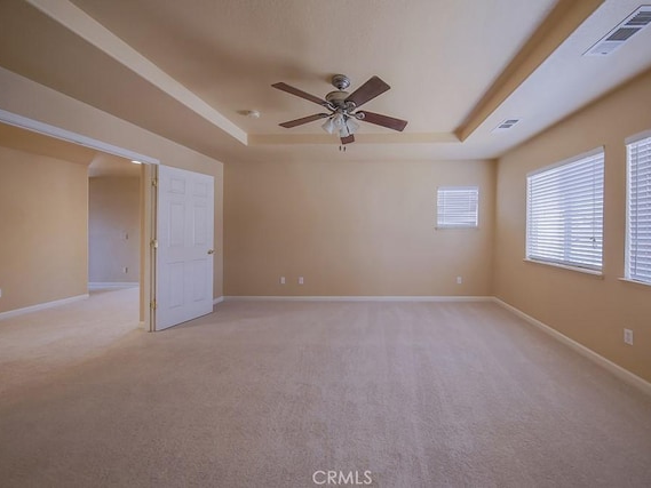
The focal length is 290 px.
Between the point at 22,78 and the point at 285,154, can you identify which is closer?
the point at 22,78

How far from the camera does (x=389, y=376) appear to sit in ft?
8.25

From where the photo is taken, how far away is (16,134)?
13.4 ft

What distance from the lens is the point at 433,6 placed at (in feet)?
5.80

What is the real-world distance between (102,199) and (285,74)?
6765mm

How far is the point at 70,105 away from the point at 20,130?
1.97 metres

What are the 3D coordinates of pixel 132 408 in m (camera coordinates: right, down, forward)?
(-1.38, 1.19, 2.15)

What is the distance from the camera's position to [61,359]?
300 centimetres

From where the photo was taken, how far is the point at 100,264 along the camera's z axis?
716 centimetres

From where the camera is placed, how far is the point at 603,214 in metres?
2.63

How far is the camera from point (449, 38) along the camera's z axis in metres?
2.05

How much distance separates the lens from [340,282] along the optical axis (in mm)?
5226

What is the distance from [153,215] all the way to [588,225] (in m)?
5.00

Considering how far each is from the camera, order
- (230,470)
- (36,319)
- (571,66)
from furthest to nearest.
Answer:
(36,319) > (571,66) > (230,470)

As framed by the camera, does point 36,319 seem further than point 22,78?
Yes

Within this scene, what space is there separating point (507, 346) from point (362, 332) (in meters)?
1.63

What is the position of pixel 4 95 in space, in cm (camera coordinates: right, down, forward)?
(-247, -115, 236)

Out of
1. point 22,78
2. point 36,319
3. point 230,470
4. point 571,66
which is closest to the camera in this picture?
point 230,470

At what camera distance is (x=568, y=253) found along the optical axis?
318 cm

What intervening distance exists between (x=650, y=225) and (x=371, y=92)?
8.15ft

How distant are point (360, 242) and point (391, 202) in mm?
904

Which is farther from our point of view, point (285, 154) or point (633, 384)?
point (285, 154)

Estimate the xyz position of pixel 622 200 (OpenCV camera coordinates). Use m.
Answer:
(2.63, -0.38, 2.40)
